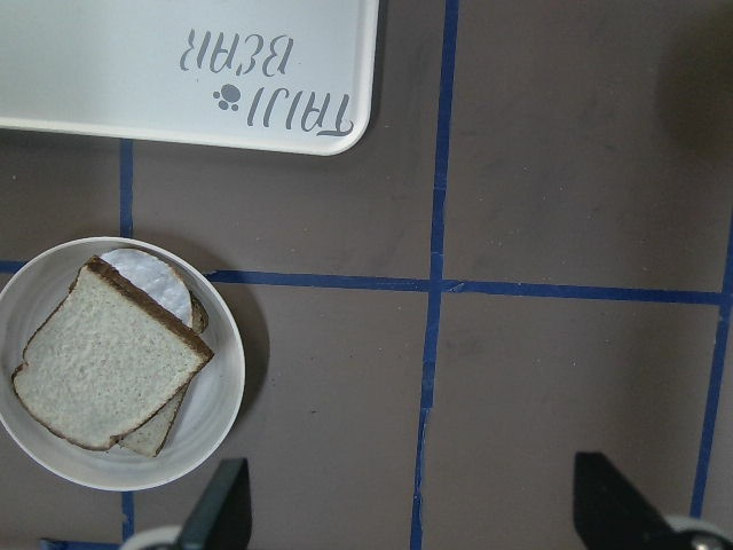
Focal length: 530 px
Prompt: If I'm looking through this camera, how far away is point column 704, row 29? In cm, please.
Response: 40

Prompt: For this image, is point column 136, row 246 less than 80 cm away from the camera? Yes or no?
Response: Yes

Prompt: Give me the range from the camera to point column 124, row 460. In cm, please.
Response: 44

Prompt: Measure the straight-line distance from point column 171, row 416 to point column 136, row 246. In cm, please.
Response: 14

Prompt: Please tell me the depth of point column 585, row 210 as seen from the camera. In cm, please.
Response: 42

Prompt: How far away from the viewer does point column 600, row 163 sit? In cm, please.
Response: 42

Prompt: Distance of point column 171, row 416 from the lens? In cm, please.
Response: 42

